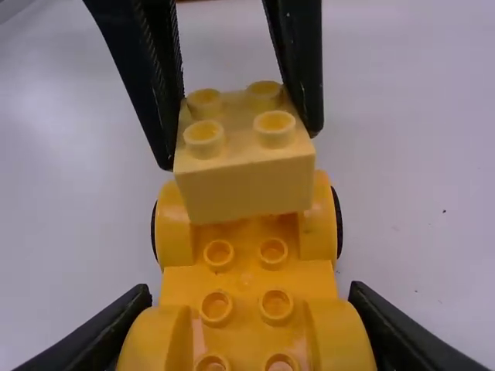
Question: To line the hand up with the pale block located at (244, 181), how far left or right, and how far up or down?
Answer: Left 0.2 cm / up 4.1 cm.

